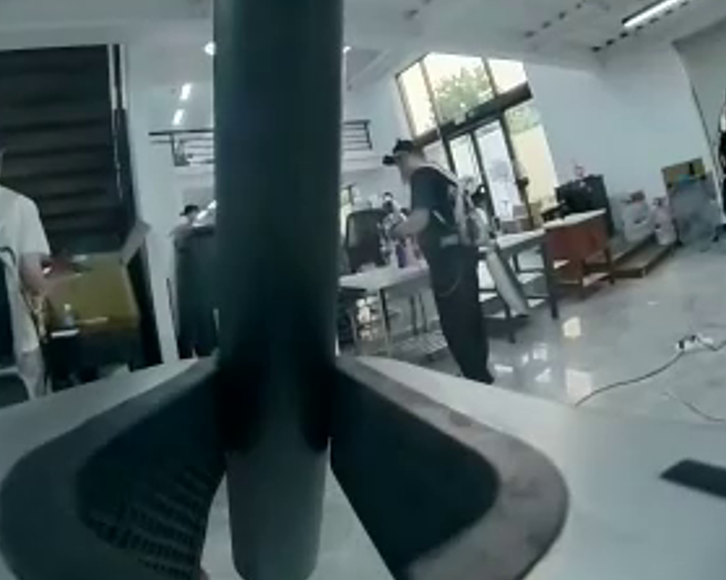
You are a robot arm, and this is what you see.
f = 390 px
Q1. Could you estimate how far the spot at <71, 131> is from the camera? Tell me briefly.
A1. The scene depth at the spot at <71, 131> is 2.95 metres.

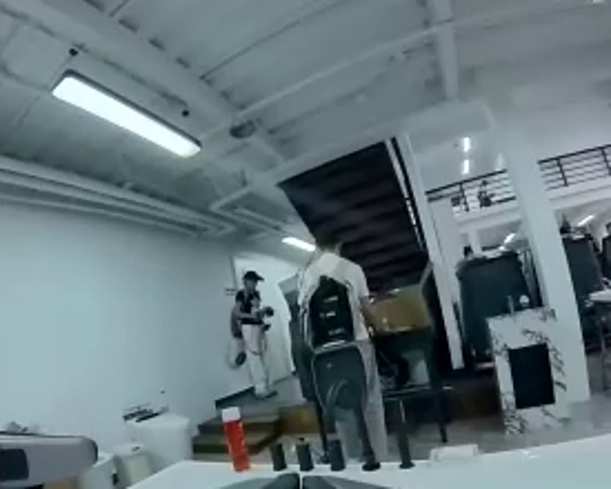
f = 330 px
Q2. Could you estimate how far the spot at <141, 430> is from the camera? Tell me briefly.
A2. The scene depth at the spot at <141, 430> is 2.77 metres.

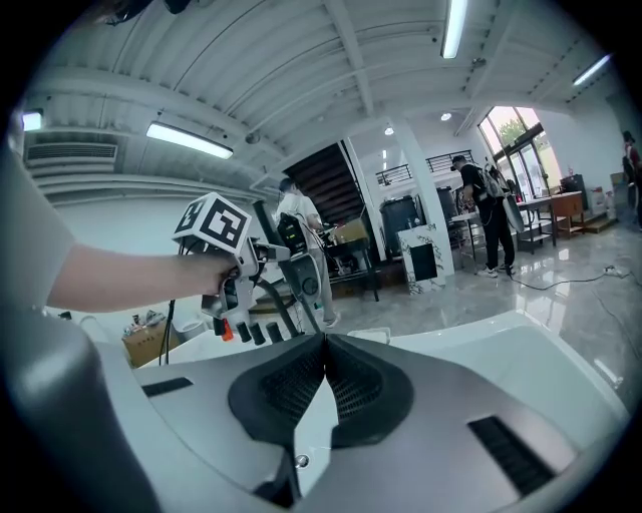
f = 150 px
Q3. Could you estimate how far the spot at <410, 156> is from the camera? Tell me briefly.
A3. The scene depth at the spot at <410, 156> is 2.21 metres.

